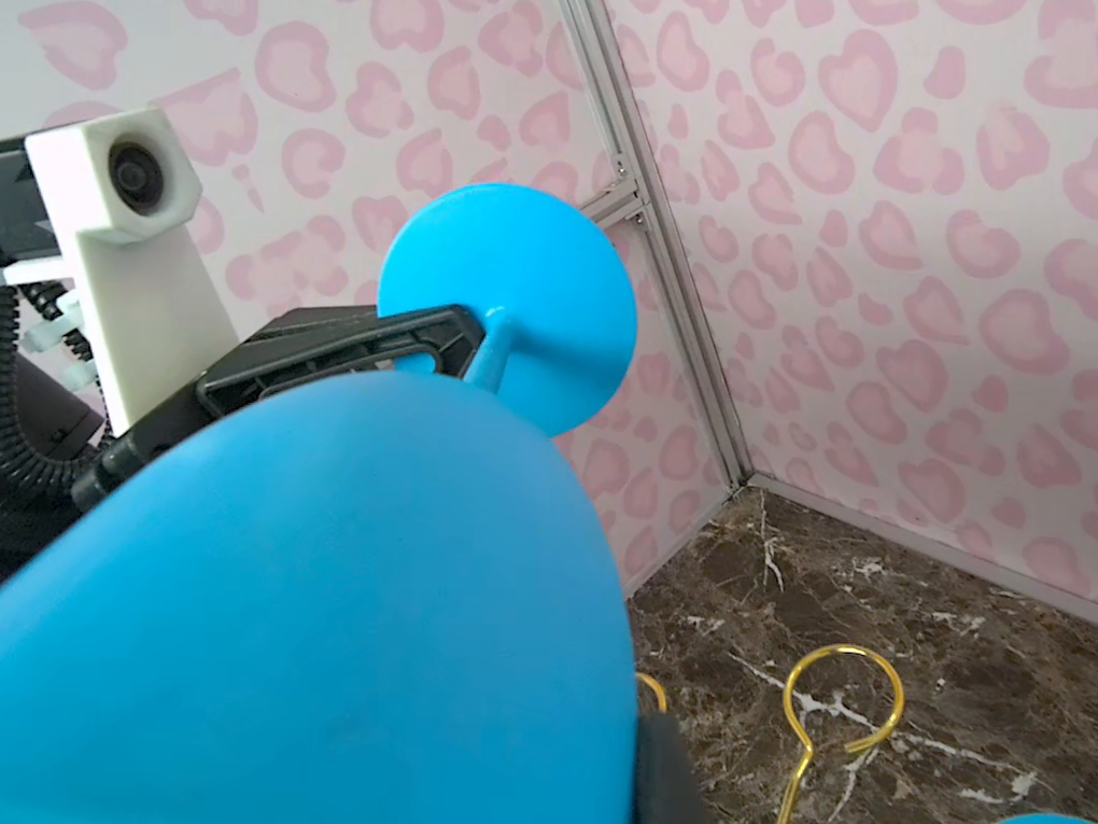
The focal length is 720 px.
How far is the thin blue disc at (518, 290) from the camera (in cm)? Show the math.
True span ~ 7.0 cm
Endpoints: (415, 214), (626, 369)
Apparent span = sqrt((626 - 415)**2 + (369 - 214)**2) = 262 px
Depth = focal length * true span / apparent span = 720 * 7.0 / 262 = 19.2 cm
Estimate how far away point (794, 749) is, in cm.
62.5
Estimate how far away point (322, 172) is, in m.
0.672
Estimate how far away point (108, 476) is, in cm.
19.0
